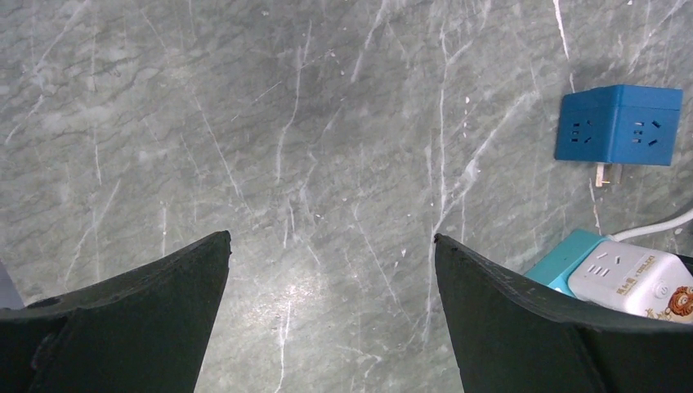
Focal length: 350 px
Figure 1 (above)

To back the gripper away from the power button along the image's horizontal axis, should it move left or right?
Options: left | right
left
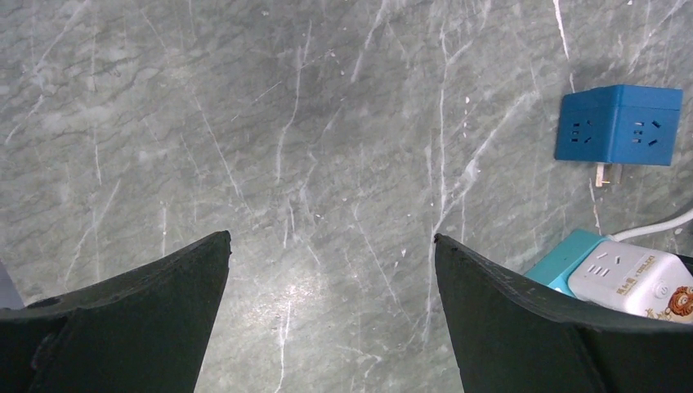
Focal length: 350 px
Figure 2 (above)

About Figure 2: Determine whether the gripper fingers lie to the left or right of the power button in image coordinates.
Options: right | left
left
